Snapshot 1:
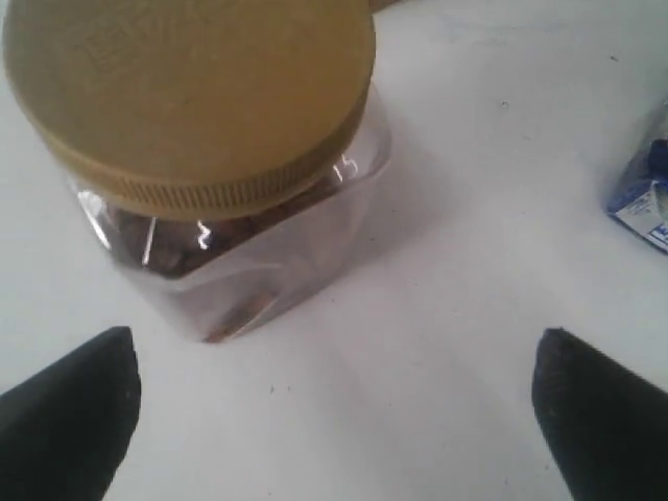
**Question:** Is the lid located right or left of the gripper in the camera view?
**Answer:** left

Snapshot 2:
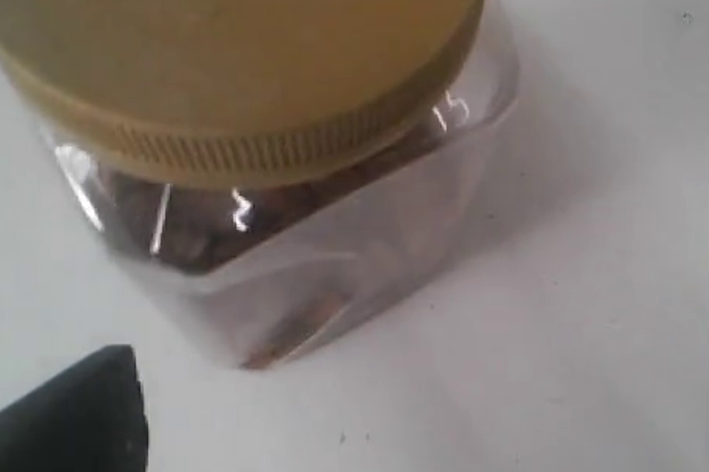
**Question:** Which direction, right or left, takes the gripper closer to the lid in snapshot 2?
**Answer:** left

